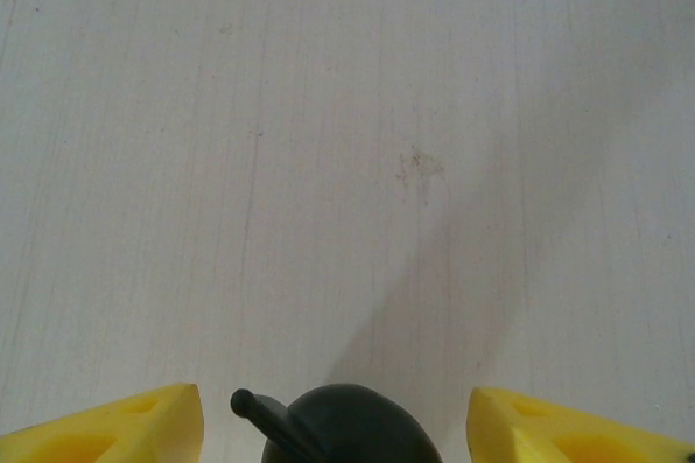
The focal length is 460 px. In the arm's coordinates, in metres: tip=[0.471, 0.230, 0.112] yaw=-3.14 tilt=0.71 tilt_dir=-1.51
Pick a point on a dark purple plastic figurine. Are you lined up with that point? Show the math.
Dark purple plastic figurine: pixel (349, 449)
Spot straight below the gripper: (335, 409)
Offset right in the picture ≈ 0.003 m
Offset up in the picture ≈ -0.004 m
Picture right, in the arm's axes = (cos(yaw), sin(yaw)) = (cos(-3.14), sin(-3.14)) = (-1.000, -0.002)
Picture up, in the arm's axes = (-sin(yaw), cos(yaw)) = (0.002, -1.000)
Move = offset right × picture right + offset up × picture up = 0.003 × (-1.000, -0.002) + (-0.004) × (0.002, -1.000) = (-0.003, 0.004) m
Target = tip + move = (0.471, 0.230) + (-0.003, 0.004) = (0.468, 0.234) m
Distance to move = √((-0.003)² + 0.004²) = 0.005 m
Lined up (within 0.02 m)? 0.005 < 0.02, so yes
